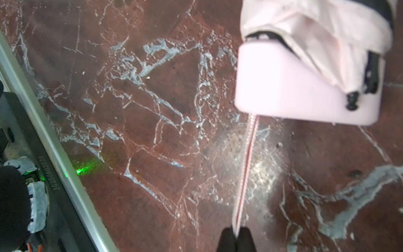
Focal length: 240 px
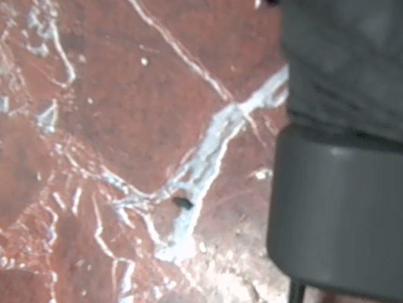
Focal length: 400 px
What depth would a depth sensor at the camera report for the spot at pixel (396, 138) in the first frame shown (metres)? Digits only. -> 0.089
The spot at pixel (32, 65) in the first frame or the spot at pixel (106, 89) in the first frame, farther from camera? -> spot at pixel (32, 65) in the first frame
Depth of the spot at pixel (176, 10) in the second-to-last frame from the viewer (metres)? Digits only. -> 0.149
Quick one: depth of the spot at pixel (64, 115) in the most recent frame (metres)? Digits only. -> 0.124
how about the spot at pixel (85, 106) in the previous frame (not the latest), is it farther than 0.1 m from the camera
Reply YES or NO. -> YES
